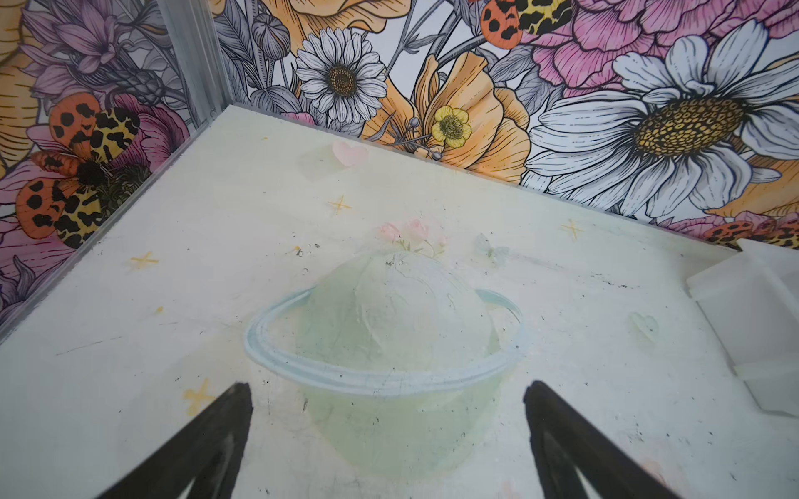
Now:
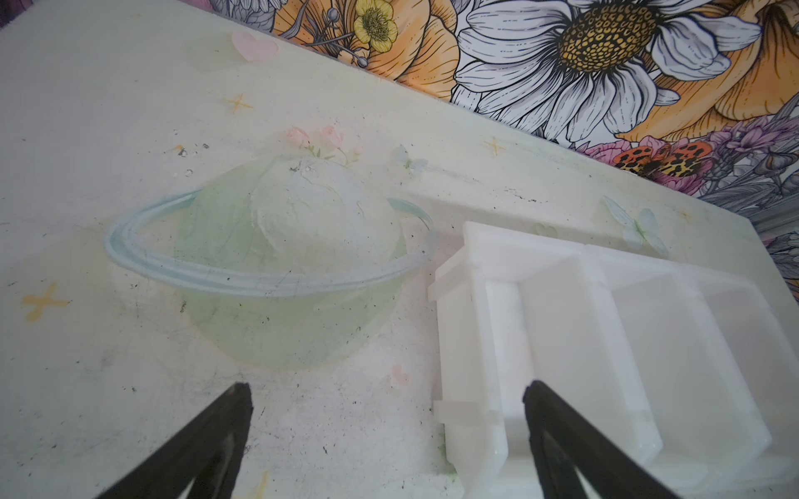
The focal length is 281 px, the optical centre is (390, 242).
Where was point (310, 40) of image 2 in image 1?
[391, 141]
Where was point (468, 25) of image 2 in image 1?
[540, 123]
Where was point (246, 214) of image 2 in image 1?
[352, 309]
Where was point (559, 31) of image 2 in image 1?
[635, 124]
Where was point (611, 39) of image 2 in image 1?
[692, 127]
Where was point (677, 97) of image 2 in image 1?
[777, 175]
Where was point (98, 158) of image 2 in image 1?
[237, 262]
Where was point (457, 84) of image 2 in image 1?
[527, 170]
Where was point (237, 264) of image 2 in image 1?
[348, 360]
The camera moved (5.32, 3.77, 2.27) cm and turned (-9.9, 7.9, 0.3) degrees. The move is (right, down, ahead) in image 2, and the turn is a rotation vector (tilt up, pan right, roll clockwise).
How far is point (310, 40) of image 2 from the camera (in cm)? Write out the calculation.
In image 1: (391, 141)
Lens distortion: small, but non-square pixels can throw off triangulation
Estimated depth ≈ 38.7 cm
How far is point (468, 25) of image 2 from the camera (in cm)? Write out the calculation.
In image 1: (540, 123)
Lens distortion: small, but non-square pixels can throw off triangulation
Estimated depth ≈ 35.2 cm
